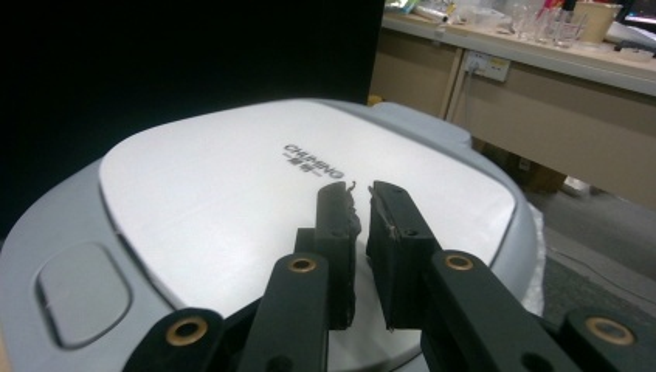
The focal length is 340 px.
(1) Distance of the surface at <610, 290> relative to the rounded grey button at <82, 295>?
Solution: 1.65 m
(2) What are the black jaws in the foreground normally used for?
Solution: Gripping and holding objects
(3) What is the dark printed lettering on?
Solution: The white panel
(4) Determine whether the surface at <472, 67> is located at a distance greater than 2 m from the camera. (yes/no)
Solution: No
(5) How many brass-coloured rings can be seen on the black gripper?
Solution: Four
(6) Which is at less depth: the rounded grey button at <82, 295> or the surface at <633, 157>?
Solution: The rounded grey button at <82, 295>
